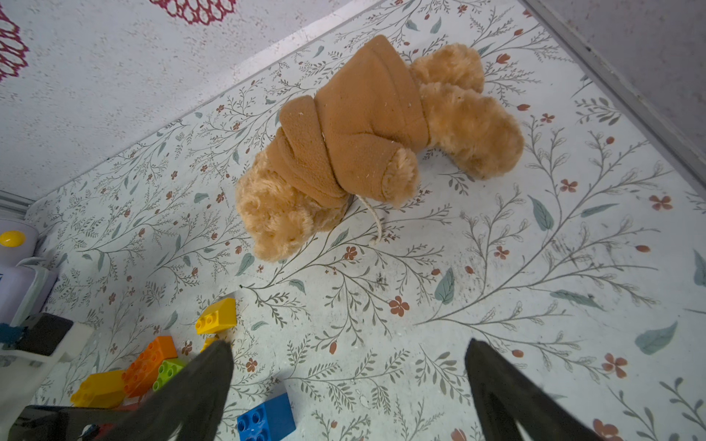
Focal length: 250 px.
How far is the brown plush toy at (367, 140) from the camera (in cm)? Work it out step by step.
Actual span ≈ 12.7 cm
Edges: (340, 70), (392, 205)
Span in the image = √((392 - 340)² + (205 - 70)²) = 145 px
Distance = focal length × actual span / span in the image = 250 × 12.7 / 145 = 21.9 cm
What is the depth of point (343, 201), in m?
0.249
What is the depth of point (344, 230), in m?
0.299
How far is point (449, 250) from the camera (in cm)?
25.1
